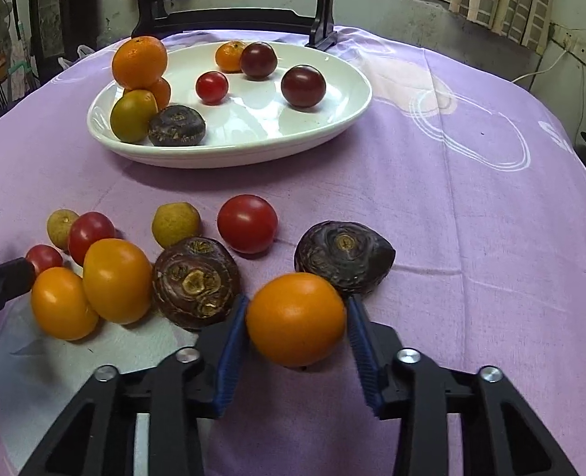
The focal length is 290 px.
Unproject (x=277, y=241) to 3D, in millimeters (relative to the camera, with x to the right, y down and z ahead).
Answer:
(-9, 2, 155)

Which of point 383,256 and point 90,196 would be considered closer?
point 383,256

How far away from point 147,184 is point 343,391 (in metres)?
0.171

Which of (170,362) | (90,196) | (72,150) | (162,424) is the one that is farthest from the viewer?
(72,150)

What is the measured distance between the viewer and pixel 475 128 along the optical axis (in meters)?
0.240

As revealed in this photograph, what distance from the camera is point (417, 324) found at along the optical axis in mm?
128

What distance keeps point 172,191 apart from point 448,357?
0.186m

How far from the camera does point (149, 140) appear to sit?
7.27 inches

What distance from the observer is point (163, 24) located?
38.6cm

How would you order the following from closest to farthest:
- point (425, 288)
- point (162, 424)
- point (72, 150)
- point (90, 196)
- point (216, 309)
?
1. point (162, 424)
2. point (216, 309)
3. point (425, 288)
4. point (90, 196)
5. point (72, 150)

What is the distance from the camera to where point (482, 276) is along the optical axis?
14.3cm

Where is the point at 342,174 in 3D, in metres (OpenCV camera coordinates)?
(0.034, -0.043, 0.190)

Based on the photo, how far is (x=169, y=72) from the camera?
269 mm

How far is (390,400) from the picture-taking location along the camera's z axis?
0.064 meters

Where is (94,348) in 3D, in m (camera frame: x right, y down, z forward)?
(-0.099, 0.055, 0.109)

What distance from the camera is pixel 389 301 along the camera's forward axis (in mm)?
136

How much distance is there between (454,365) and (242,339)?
0.101 m

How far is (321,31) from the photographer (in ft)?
1.067

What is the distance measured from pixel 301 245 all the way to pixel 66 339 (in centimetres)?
12.7

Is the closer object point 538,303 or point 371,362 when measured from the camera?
point 371,362

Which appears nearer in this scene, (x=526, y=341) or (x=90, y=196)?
(x=526, y=341)

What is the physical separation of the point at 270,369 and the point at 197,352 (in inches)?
1.84

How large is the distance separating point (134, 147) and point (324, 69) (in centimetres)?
21.9
